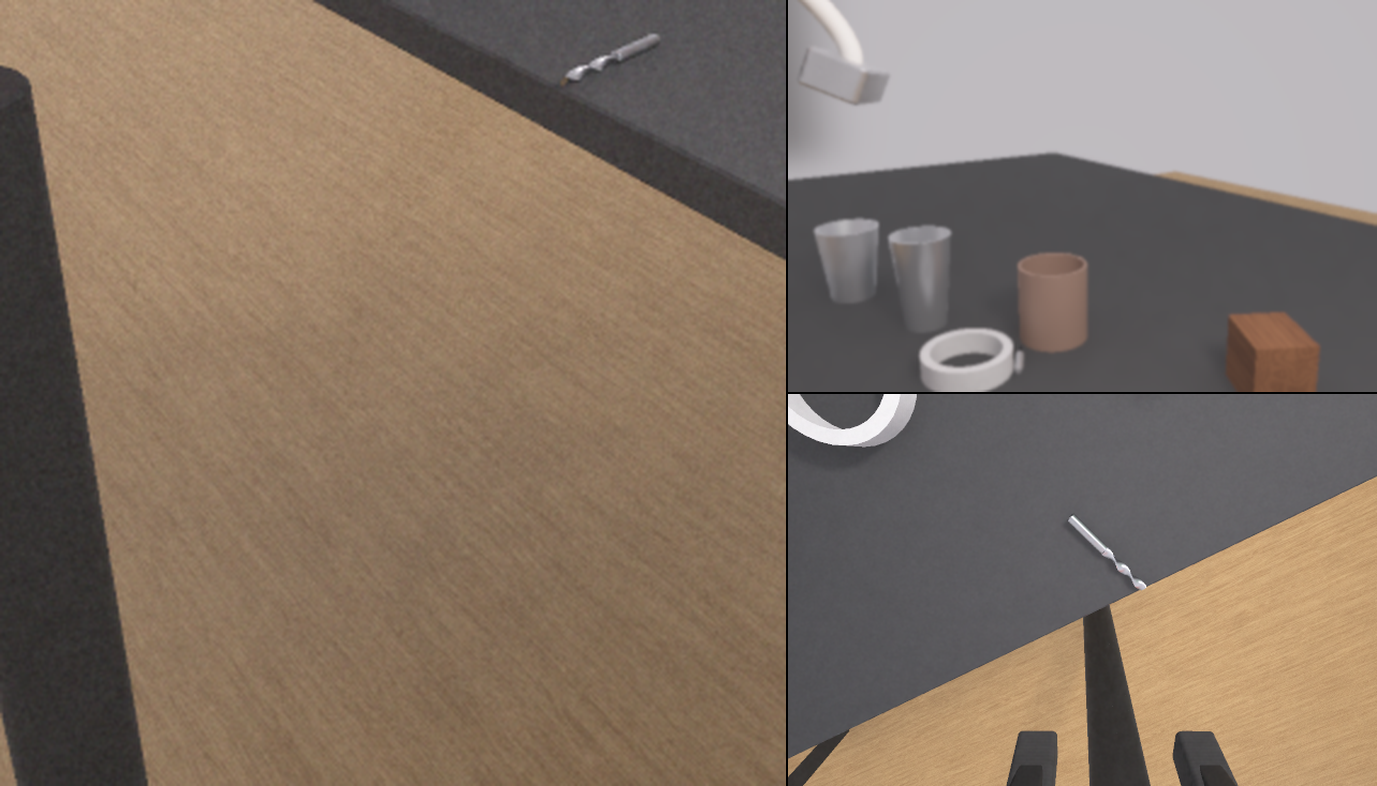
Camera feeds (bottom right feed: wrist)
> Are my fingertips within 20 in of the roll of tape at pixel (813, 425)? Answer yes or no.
Yes
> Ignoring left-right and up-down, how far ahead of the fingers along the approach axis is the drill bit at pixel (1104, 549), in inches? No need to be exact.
Roughly 8 in.
